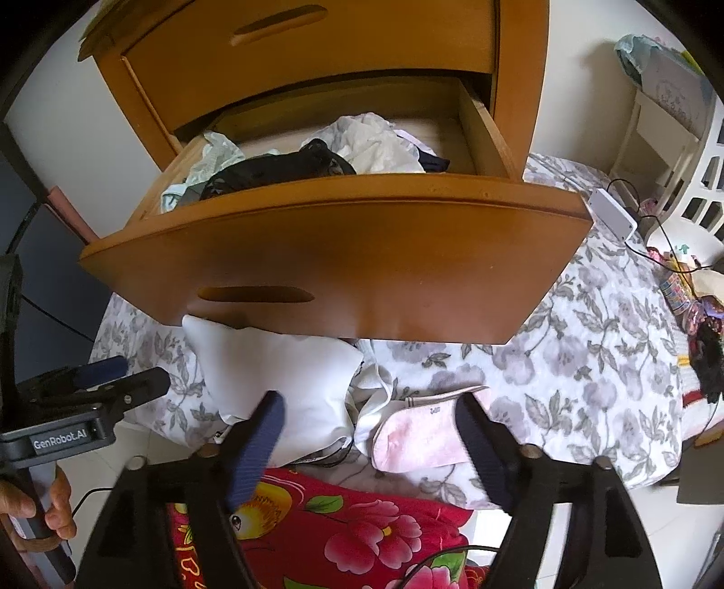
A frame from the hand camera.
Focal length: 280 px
the pink sock near (420,430) depth (from camera) (mm)	268
camera-to-drawer near (479,132) distance (mm)	199
true distance the floral bed cover near (565,376) to the black garment near (281,170) (mm)	398
camera depth of the point at (335,333) (mm)	230
the floral bed cover near (565,376) observed depth (mm)	294
